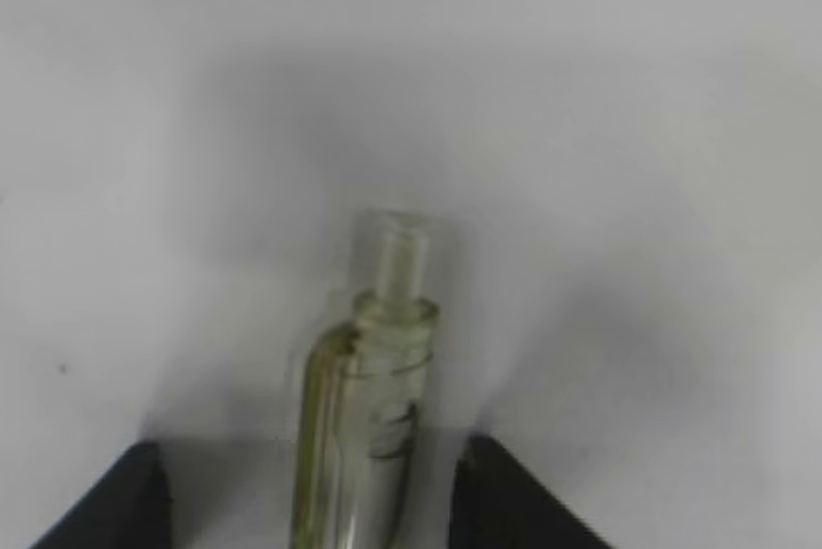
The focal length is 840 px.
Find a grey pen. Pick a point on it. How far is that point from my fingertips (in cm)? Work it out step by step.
Where the fingertips would meet: pixel (306, 465), depth ≈ 12.1 cm
Grey pen: pixel (366, 371), depth ≈ 10.3 cm
Ahead = object depth - fingertip depth = 10.3 - 12.1 = -1.8 cm
Right of the fingertips ≈ 0.8 cm
Down from the fingertips ≈ -1.5 cm
Total distance = √(ahead² + right² + down²) = √((-1.8)² + 0.8² + (-1.5)²) = 2.5 cm
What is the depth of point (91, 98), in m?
0.100
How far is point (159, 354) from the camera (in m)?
0.112
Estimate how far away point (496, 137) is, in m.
0.101
